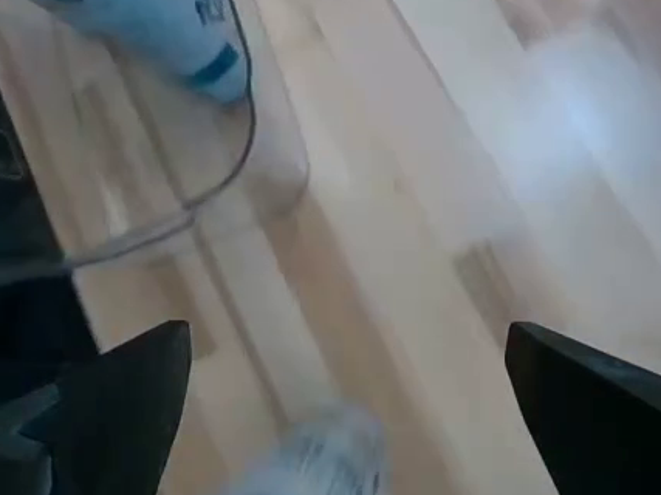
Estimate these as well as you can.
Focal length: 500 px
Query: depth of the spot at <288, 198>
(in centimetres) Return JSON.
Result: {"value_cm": 30.3}
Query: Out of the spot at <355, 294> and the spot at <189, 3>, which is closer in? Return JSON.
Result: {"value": "spot at <189, 3>"}
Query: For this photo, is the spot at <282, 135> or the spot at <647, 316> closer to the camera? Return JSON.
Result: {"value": "spot at <647, 316>"}
